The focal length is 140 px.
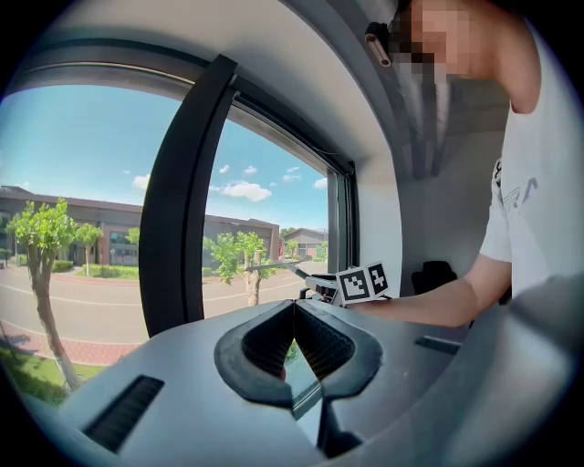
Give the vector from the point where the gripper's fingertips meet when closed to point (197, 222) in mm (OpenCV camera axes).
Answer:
(-207, -74, 140)

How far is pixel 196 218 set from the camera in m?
0.25

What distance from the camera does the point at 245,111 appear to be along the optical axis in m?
0.39

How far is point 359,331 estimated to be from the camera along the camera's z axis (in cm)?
5.8

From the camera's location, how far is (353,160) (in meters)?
0.86

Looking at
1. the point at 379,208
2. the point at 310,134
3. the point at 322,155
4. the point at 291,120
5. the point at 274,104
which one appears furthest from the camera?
the point at 379,208

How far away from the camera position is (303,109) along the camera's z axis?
49.6 cm

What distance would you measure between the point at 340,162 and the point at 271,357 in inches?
34.90

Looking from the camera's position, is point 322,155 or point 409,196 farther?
point 409,196

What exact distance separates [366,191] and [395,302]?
0.76m

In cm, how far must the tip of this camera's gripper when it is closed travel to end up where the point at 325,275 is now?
28.7

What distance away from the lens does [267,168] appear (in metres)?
0.51

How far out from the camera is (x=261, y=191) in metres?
0.49

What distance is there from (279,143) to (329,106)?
0.28 meters

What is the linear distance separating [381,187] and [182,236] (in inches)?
38.09

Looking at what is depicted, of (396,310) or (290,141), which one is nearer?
(396,310)

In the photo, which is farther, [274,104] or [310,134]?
[310,134]

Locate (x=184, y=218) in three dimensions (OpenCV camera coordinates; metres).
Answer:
(-0.213, -0.027, 0.227)

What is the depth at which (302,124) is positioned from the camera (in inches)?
19.47

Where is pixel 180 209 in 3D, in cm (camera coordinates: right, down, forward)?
(-21.7, -4.3, 21.8)

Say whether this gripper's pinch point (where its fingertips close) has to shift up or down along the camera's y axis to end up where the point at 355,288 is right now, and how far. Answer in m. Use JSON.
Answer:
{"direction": "down", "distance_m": 0.052}

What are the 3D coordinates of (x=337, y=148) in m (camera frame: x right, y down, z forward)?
(0.265, -0.519, 0.755)

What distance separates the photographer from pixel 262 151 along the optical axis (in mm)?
480

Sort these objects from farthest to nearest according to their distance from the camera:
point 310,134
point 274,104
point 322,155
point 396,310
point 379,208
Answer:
point 379,208 → point 322,155 → point 310,134 → point 274,104 → point 396,310

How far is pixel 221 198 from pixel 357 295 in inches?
16.80

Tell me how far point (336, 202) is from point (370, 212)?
22.6cm

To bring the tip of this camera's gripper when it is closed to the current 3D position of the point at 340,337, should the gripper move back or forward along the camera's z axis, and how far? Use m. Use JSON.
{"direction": "back", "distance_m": 0.051}
